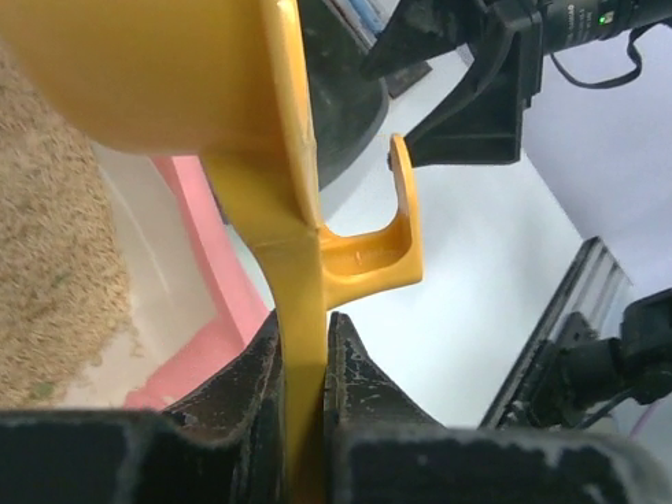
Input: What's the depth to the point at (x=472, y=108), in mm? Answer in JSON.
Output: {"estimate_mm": 302}
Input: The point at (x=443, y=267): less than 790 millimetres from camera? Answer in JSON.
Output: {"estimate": true}
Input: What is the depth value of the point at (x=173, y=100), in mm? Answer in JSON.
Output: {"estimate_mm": 73}
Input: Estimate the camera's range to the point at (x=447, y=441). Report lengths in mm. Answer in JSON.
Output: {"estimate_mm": 33}
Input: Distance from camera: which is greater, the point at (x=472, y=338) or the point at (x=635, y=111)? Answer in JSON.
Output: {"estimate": "point at (x=635, y=111)"}
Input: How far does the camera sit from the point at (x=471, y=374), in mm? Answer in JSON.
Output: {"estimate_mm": 507}
